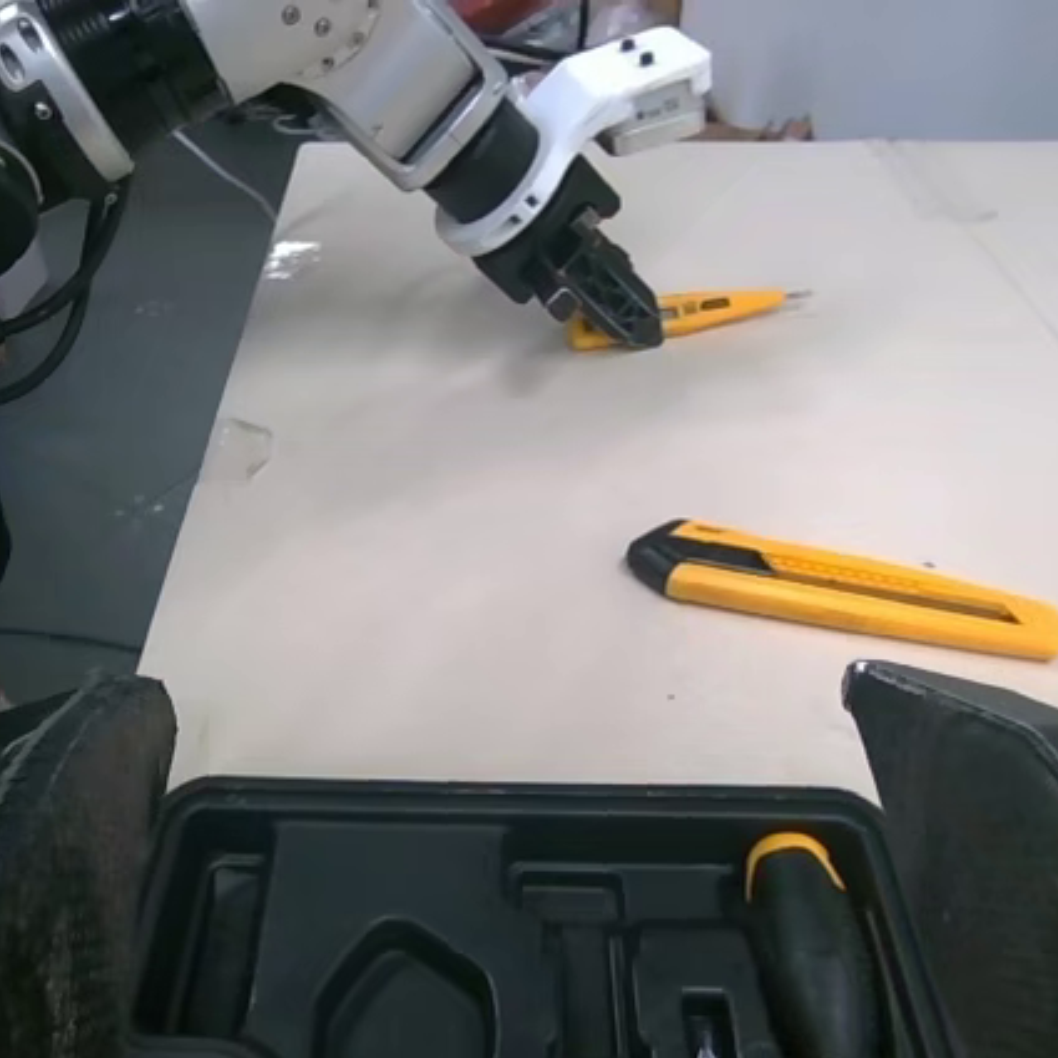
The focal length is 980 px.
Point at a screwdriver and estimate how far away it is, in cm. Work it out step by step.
Location: (805, 924)
Edges: (781, 1028), (875, 1003)
Size in pixels = sqrt((875 - 781)^2 + (1028 - 1003)^2) = 97 px
Actual size ≈ 2.1 cm
Depth = focal length * actual size / size in pixels = 980 * 2.1 / 97 = 21.2 cm
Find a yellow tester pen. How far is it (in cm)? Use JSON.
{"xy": [693, 563], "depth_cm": 32.0}
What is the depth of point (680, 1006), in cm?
21.5
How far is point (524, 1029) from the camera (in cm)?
21.0
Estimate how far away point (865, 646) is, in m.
0.31
